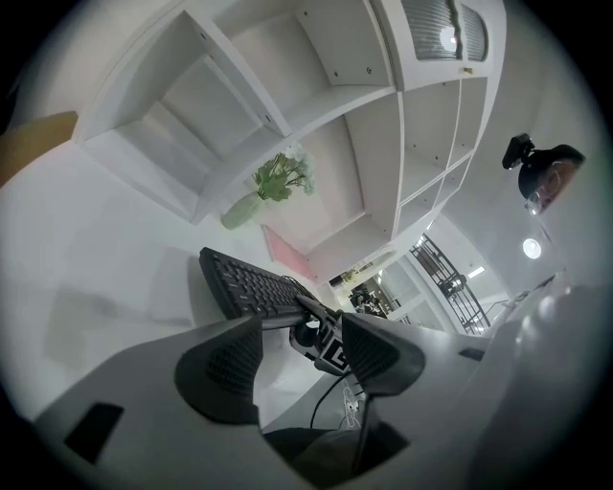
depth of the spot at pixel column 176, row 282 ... 0.16 m.
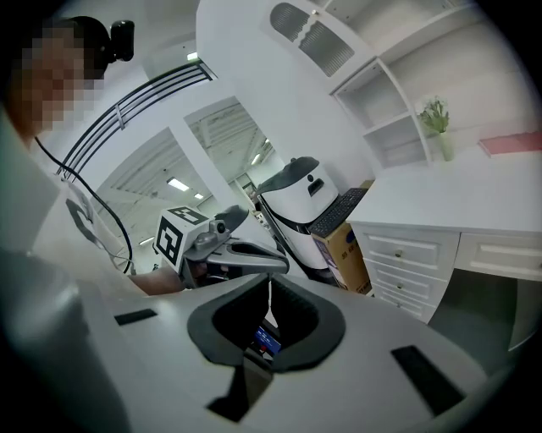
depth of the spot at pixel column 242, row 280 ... 0.09 m.
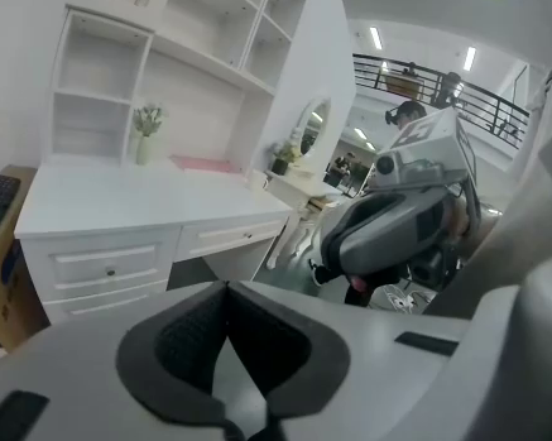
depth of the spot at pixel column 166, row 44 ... 0.42 m.
